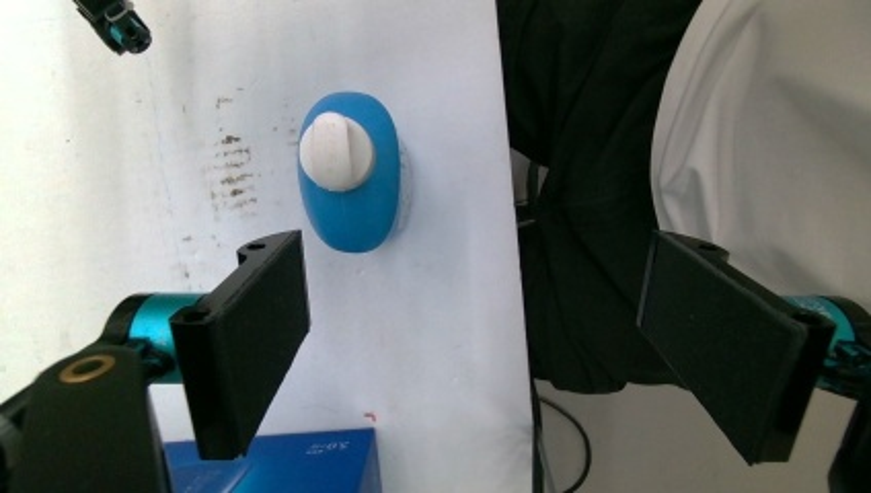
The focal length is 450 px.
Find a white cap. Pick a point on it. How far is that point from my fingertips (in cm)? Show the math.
Where the fingertips would meet: at (473, 276), depth ≈ 11.4 cm
White cap: at (337, 150), depth ≈ 19.1 cm
Ahead = object depth - fingertip depth = 19.1 - 11.4 = 7.7 cm
Right of the fingertips ≈ -5.1 cm
Down from the fingertips ≈ -4.8 cm
Total distance = sqrt(ahead^2 + right^2 + down^2) = sqrt(7.7^2 + (-5.1)^2 + (-4.8)^2) = 10.4 cm
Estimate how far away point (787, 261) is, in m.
0.30
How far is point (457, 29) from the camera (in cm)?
37.6
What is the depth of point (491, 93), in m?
0.38
